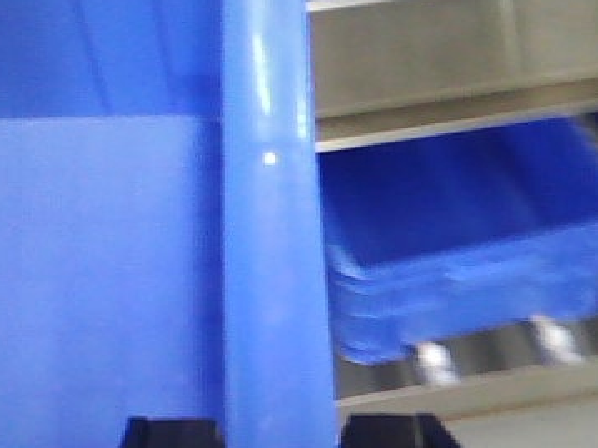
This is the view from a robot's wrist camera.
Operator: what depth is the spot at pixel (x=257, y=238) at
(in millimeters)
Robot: 135 mm
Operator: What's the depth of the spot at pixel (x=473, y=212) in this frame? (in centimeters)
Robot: 95.3 cm
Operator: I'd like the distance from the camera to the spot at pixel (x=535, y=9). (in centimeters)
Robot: 44.7 cm
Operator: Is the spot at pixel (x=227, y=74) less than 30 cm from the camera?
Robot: yes
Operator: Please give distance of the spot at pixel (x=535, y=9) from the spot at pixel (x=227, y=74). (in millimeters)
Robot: 328 mm
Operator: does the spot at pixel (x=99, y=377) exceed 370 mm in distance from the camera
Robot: no
